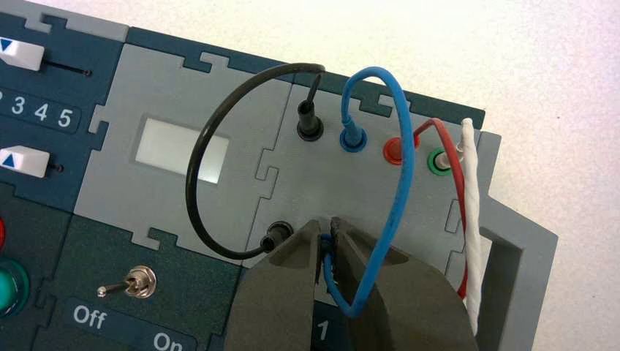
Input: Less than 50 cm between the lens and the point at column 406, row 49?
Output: Yes.
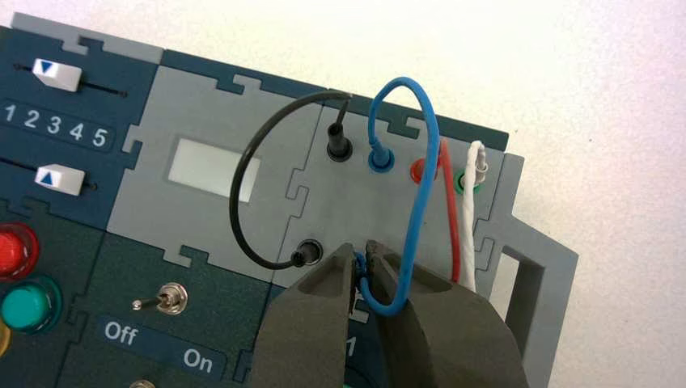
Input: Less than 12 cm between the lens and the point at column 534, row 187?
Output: No.
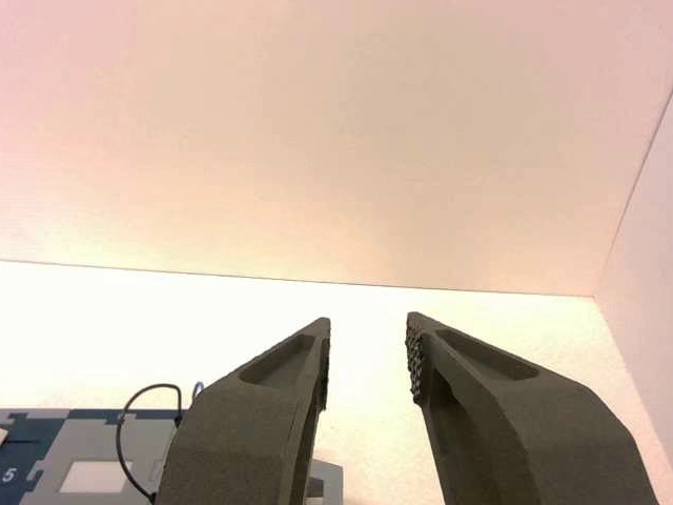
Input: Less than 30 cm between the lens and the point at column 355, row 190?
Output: No.
